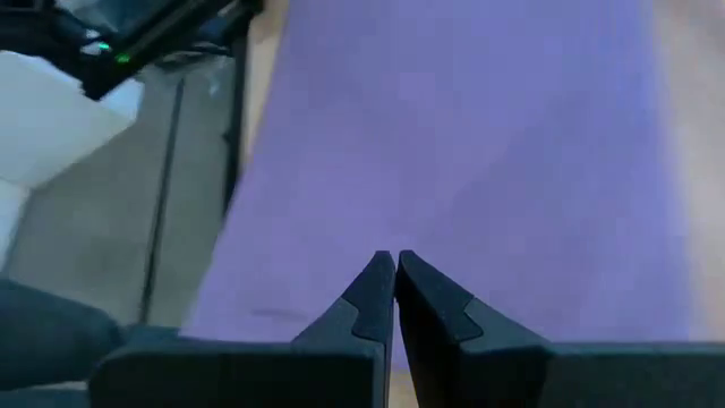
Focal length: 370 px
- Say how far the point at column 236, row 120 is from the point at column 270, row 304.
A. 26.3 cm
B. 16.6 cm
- B.
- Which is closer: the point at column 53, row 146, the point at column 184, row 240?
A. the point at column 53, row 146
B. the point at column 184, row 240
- B.
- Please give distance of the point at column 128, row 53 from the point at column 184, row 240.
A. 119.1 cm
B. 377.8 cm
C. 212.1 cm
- A.
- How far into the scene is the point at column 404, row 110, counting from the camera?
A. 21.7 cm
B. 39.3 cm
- A.
